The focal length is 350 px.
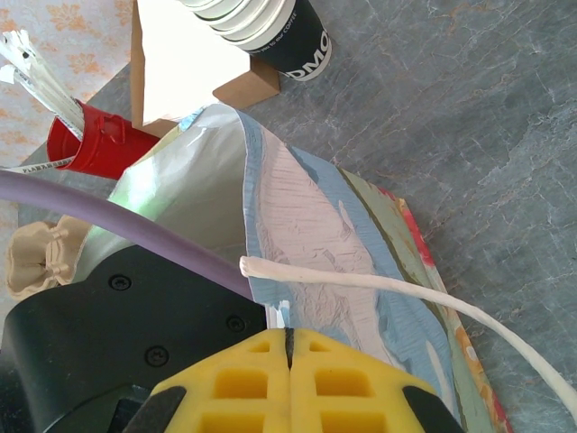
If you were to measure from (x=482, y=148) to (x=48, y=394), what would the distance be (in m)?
0.324

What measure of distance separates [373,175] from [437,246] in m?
0.091

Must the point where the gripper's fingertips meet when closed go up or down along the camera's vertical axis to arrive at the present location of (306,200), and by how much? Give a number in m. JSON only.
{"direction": "up", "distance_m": 0.040}

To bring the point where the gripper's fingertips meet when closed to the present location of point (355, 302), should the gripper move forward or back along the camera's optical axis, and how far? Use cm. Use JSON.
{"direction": "forward", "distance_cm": 3.5}

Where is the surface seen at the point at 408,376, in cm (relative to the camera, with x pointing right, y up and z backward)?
(2.2, -3.1, -6.6)

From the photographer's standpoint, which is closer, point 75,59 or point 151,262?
point 151,262

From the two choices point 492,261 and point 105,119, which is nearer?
point 492,261

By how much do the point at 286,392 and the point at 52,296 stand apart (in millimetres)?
74

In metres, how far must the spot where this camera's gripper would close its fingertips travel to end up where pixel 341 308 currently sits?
0.032

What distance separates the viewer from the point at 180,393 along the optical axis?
0.060m

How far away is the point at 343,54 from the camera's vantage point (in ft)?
1.252

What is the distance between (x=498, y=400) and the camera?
0.270m

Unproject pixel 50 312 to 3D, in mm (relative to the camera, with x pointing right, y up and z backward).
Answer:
(-64, -26, -92)

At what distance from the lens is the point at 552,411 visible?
0.254 meters

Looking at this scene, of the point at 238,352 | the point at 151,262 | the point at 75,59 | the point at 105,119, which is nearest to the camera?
the point at 238,352

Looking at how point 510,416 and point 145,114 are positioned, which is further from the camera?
point 145,114

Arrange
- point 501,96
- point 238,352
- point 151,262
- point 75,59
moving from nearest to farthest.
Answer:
point 238,352, point 151,262, point 501,96, point 75,59

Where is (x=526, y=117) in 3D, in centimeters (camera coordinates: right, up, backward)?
(19.0, 7.8, -28.4)

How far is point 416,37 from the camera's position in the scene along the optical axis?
34.1cm

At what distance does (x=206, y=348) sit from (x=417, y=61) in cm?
33.3

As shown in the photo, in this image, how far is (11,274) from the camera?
49.9 centimetres

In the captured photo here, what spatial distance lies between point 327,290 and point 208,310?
0.129ft

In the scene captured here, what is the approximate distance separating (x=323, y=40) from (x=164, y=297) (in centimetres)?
33.7

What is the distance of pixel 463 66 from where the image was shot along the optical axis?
31.4 cm

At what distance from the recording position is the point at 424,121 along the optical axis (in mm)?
328

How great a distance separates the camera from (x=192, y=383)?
6.4 cm

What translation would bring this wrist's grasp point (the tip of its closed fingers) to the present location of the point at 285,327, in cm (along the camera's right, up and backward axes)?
(-0.2, 0.4, -0.4)
